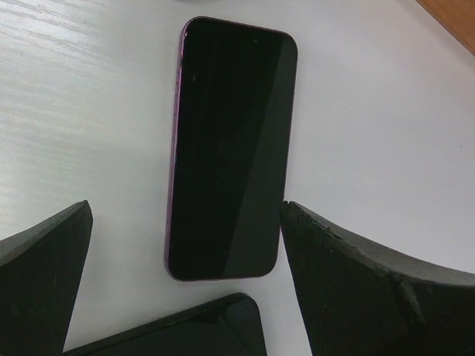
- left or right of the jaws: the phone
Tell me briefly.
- right
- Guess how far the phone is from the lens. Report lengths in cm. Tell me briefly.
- About 19.1 centimeters from the camera.
